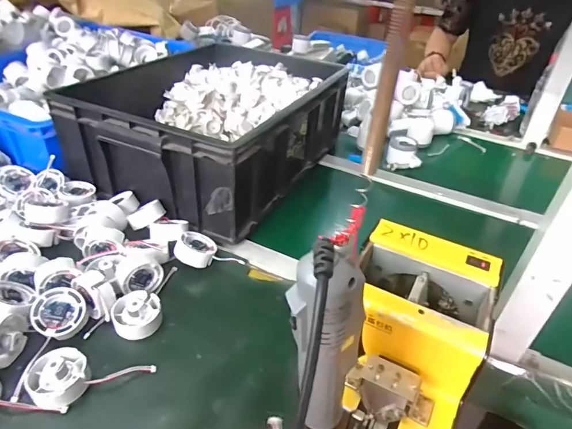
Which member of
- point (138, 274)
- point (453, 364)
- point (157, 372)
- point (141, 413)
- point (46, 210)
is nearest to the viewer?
point (453, 364)

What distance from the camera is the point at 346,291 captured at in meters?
0.215

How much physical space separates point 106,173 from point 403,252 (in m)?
0.494

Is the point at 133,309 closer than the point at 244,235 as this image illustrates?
Yes

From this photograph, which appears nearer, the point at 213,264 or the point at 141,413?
the point at 141,413

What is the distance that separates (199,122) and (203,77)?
117mm

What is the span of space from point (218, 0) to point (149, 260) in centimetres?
157.5

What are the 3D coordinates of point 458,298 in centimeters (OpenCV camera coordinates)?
(16.5, 8.0, 38.9)

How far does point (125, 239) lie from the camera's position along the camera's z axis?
562 mm

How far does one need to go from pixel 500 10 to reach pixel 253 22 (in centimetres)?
111.7

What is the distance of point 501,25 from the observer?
135.8 cm

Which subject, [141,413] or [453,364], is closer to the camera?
[453,364]

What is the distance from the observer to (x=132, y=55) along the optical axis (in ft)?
3.151

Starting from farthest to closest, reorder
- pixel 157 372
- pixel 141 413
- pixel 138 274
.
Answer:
pixel 138 274
pixel 157 372
pixel 141 413

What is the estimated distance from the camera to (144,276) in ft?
1.684

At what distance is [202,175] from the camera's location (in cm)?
56.2

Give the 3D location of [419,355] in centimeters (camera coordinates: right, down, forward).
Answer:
(11.1, 11.6, 33.6)

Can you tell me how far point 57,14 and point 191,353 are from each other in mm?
1059

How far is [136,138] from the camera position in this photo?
0.556m

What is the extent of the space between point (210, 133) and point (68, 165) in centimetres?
25.3

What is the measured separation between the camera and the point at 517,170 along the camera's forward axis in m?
0.987

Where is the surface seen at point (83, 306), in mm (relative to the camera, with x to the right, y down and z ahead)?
(-236, 107, 473)

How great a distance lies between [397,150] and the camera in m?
0.857
